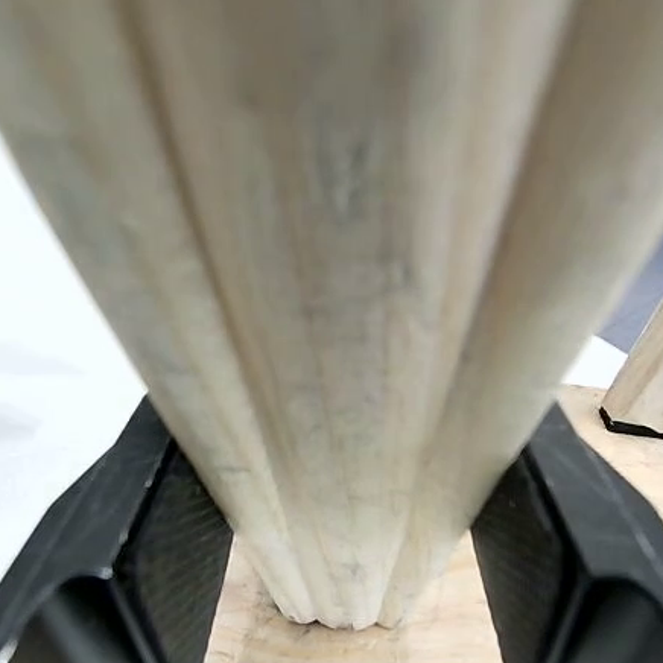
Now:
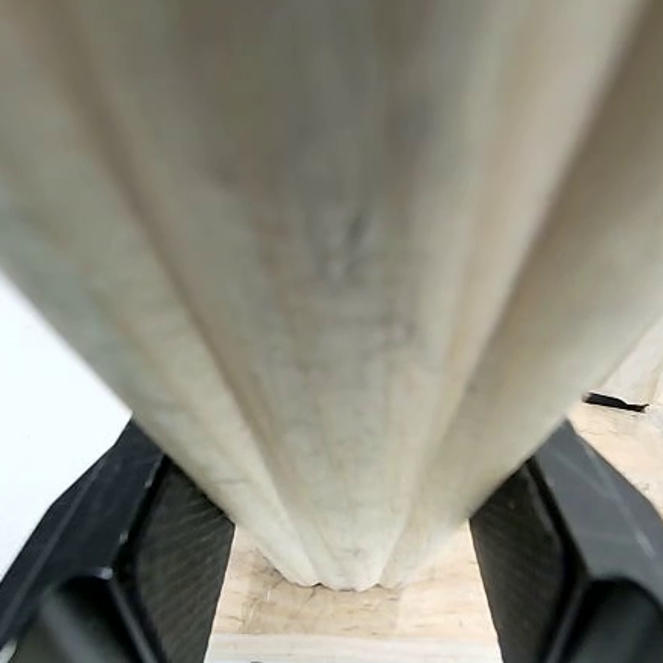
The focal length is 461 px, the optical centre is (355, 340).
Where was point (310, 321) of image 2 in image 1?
moved
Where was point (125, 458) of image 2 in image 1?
on the gripper
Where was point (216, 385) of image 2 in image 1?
moved
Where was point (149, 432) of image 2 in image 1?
on the gripper
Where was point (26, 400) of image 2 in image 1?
out of view
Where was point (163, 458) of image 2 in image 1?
on the gripper
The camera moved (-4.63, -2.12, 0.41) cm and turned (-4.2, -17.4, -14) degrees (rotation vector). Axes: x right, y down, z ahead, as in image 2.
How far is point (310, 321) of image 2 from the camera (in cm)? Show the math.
In image 1: it moved, so can't triangulate
Depth: about 4.4 cm
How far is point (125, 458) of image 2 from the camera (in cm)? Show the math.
In image 1: it moves with the camera, so can't triangulate
Depth: about 6.4 cm
